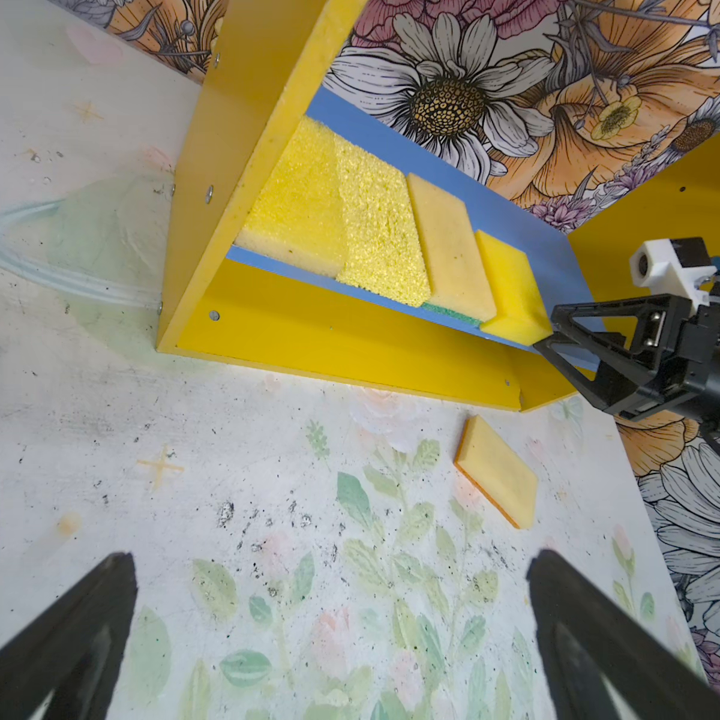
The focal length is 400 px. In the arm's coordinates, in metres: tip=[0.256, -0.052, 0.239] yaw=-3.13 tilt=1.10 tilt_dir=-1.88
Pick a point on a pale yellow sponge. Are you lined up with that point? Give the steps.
Pale yellow sponge: at (519, 323)
Going straight down, the gripper lands at: (143, 601)
Offset right in the image ≈ 0.230 m
Offset up in the image ≈ 0.187 m
Image right, in the arm's axes = (cos(yaw), sin(yaw)) = (cos(-3.13), sin(-3.13)) = (-1.000, -0.012)
Image up, in the arm's axes = (-sin(yaw), cos(yaw)) = (0.012, -1.000)
Move = offset right × image right + offset up × image up = 0.230 × (-1.000, -0.012) + 0.187 × (0.012, -1.000) = (-0.228, -0.190) m
Target = tip + move = (0.256, -0.052) + (-0.228, -0.190) = (0.028, -0.242) m
Distance to move = √((-0.228)² + (-0.190)²) = 0.297 m
Lined up (within 0.02 m)? 0.297 ≥ 0.02, so no
